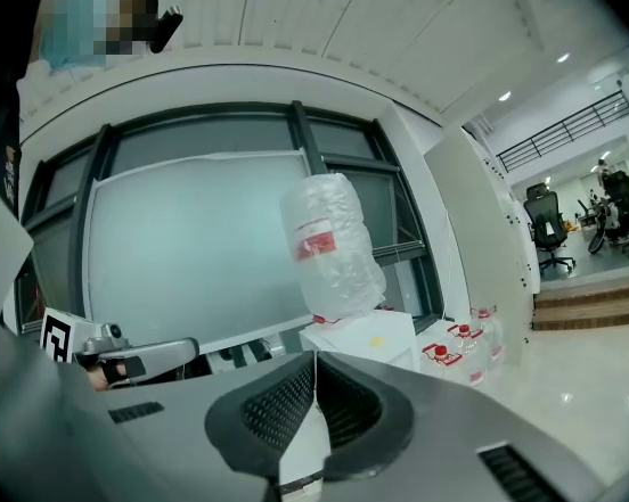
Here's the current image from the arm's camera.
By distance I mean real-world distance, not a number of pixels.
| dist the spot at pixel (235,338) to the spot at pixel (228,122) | 175.1 cm |
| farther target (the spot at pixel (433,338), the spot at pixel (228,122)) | the spot at pixel (228,122) |
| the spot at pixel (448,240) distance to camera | 128.3 cm |
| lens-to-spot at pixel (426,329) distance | 125.7 cm |
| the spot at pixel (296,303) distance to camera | 105.7 cm |
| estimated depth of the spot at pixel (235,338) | 87.2 cm |
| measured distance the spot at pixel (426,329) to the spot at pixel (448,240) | 80.0 cm |
